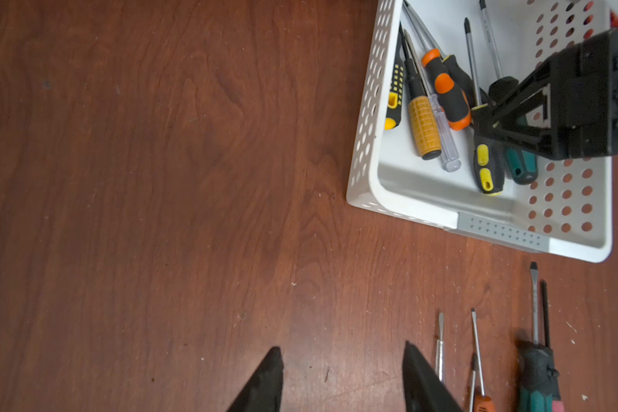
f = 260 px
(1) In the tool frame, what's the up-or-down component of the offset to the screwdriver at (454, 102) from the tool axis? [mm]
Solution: 58 millimetres up
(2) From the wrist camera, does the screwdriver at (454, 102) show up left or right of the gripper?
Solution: right
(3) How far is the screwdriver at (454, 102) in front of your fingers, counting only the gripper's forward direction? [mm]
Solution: 211 millimetres
